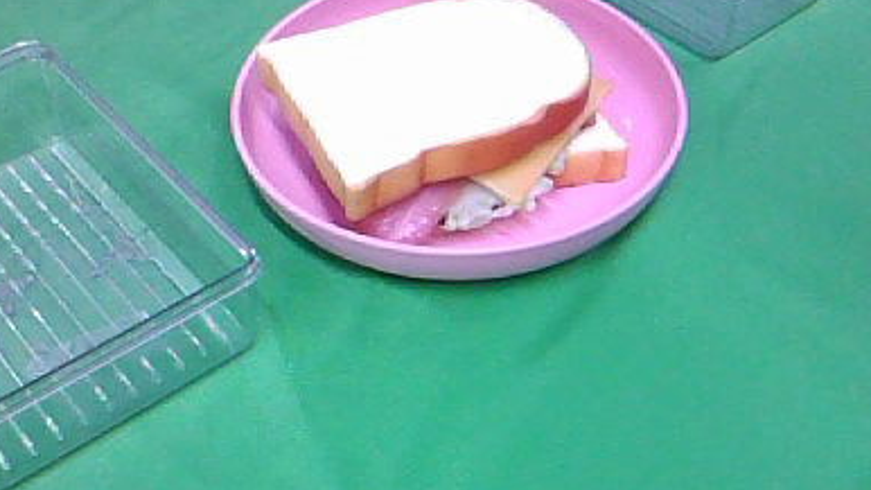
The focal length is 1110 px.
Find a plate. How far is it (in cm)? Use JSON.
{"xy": [574, 217], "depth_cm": 50.1}
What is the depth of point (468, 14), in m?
0.53
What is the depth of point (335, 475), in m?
0.42
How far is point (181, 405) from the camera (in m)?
0.45
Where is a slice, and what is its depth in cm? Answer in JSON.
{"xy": [409, 98], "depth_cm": 49.0}
